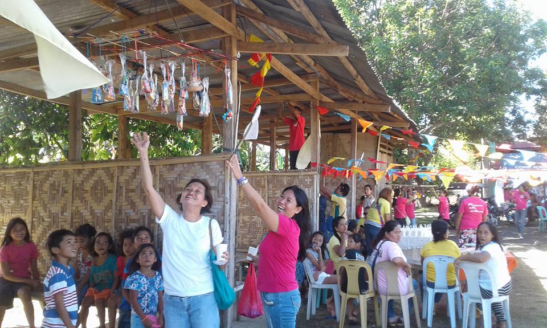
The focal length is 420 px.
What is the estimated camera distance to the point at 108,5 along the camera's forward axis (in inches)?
168

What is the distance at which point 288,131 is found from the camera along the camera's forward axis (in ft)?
41.6

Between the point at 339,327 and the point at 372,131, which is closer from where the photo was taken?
the point at 339,327

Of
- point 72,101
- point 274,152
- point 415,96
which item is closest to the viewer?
point 72,101

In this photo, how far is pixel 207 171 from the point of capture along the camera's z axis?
13.3 ft

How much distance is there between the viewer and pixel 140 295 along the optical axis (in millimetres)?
3602

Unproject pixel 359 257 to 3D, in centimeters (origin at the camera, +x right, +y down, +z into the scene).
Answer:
(112, 122, 542)

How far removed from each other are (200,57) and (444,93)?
10978 millimetres

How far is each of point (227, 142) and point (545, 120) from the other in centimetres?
2114

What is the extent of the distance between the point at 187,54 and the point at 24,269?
9.50 feet

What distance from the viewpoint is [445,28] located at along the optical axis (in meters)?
14.1

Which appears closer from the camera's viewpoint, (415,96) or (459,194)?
(415,96)

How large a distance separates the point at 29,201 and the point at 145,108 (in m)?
2.47

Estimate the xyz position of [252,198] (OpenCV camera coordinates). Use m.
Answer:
(-0.14, 0.22, 2.67)

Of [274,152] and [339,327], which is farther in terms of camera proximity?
[274,152]

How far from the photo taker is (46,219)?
4.95 m

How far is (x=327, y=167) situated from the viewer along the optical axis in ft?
29.2

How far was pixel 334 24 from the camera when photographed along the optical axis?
4250 mm

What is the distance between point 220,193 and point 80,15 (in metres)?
2.51

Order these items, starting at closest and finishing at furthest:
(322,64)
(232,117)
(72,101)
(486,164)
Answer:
(232,117)
(72,101)
(322,64)
(486,164)

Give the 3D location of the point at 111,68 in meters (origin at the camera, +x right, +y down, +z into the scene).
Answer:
(-1.33, -0.78, 3.43)

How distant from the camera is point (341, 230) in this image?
5.70m

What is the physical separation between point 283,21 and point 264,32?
0.54 meters
